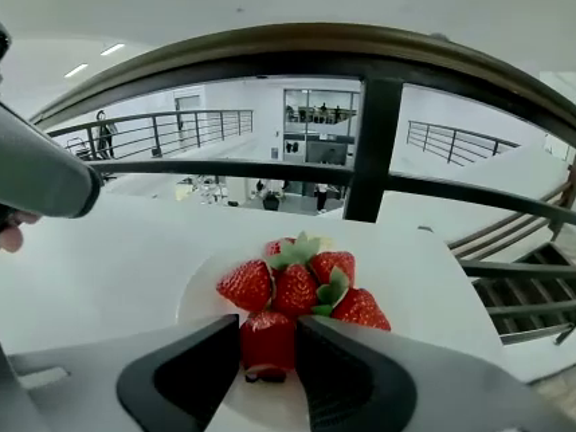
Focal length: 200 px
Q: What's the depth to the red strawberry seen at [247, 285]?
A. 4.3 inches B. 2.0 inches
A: A
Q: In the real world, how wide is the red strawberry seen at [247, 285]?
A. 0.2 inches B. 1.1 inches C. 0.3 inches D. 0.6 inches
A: B
